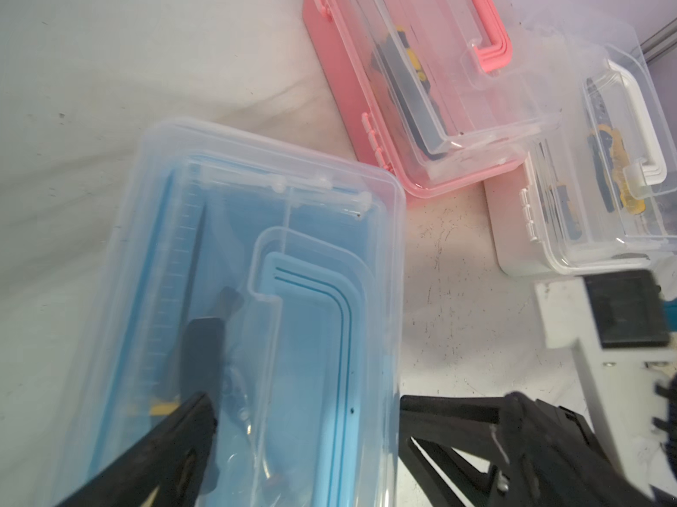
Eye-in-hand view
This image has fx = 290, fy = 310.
For the jaws to point directly at the pink toolbox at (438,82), the camera frame direction is up.
The forward offset of the pink toolbox from the gripper's fingertips along the gripper's pointing direction is 207 millimeters.
To reach the pink toolbox, the hand has to go right.
